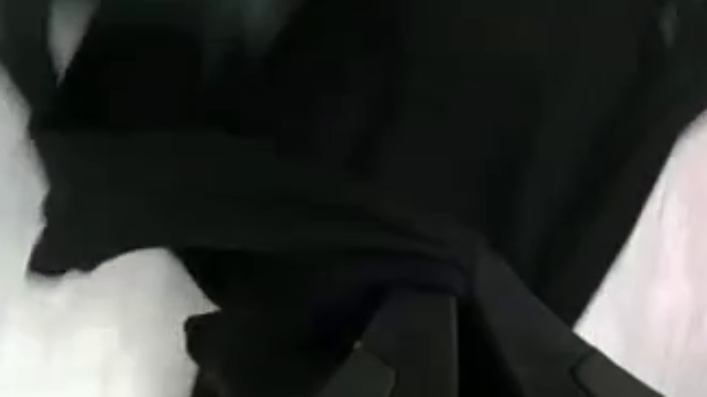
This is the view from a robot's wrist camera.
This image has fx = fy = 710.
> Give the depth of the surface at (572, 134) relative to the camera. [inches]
9.1 inches.
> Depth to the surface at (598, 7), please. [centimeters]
23.2 centimeters.
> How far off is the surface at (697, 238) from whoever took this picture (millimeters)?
263 millimeters.
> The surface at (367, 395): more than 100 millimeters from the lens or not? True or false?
False.
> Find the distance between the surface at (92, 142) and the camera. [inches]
7.5 inches.
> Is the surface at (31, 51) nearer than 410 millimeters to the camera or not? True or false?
True.
